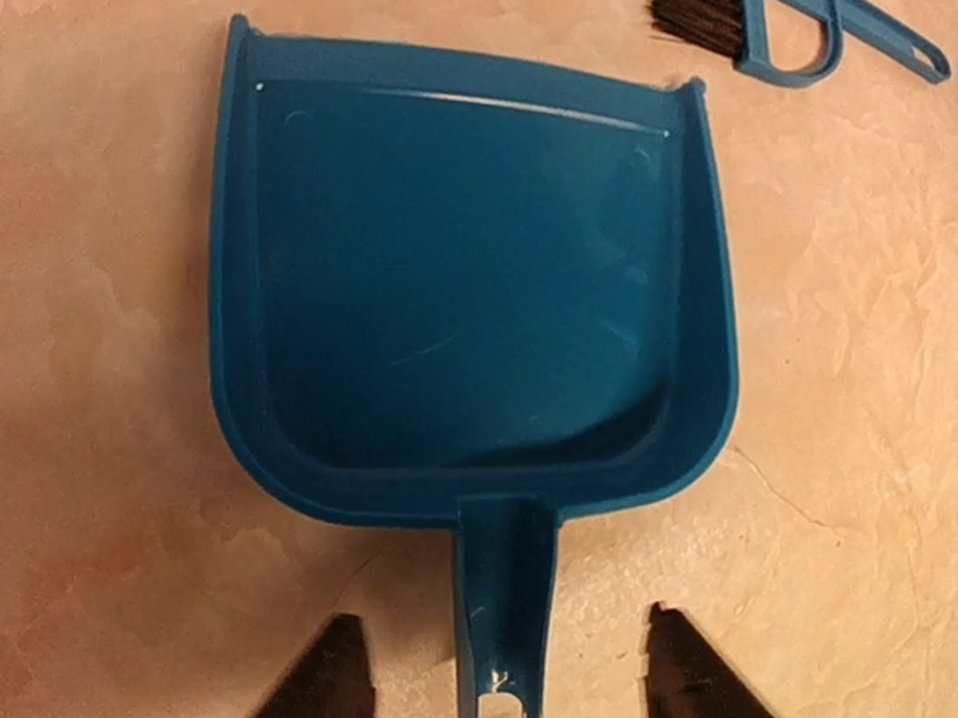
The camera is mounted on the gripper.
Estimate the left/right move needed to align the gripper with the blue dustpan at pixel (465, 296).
0.009 metres to the left
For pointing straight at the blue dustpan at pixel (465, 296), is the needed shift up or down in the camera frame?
up
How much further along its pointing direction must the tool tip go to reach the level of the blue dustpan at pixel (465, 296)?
0.072 metres
